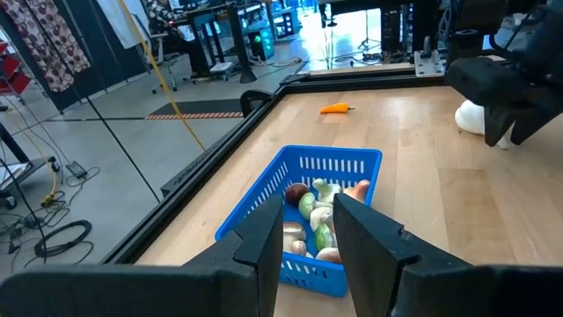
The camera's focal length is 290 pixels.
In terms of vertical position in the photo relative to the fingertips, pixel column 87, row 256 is further down.
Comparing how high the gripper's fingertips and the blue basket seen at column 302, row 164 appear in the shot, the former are lower.
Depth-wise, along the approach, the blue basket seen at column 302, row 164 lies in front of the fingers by 8.6 inches.
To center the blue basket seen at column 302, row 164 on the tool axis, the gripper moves 0.4 inches right and 2.5 inches down.
